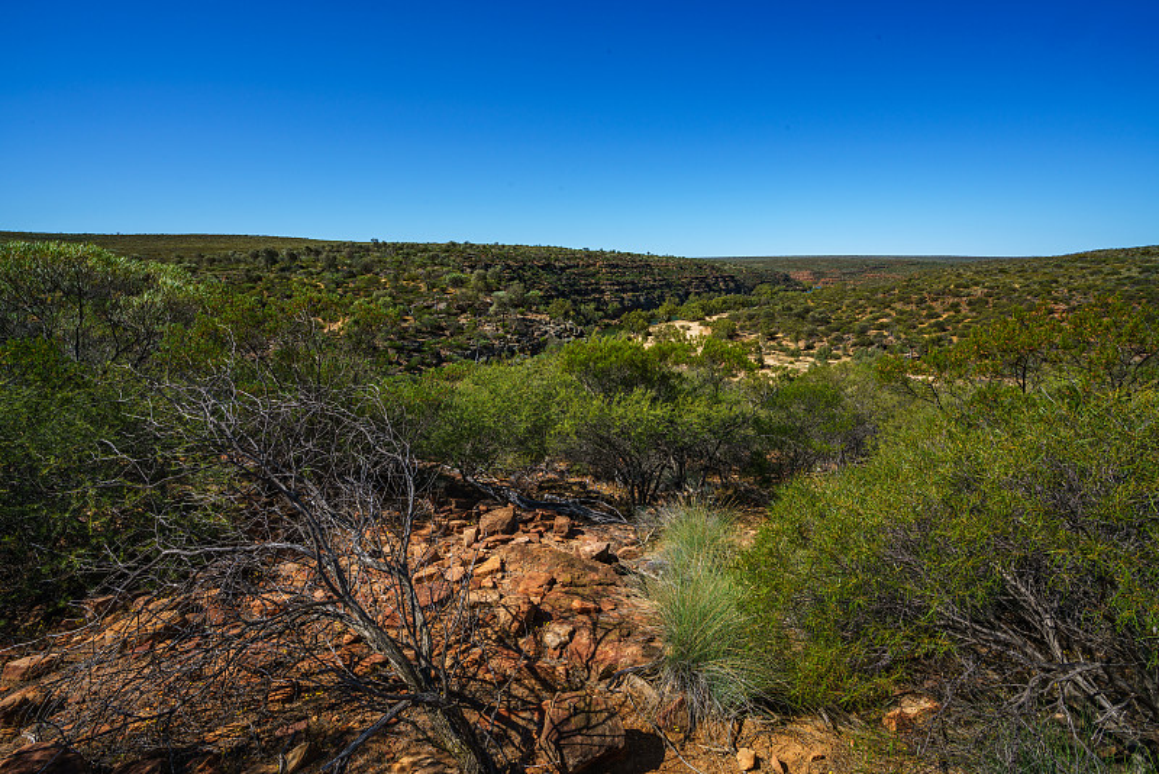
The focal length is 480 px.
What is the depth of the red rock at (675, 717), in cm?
409.8
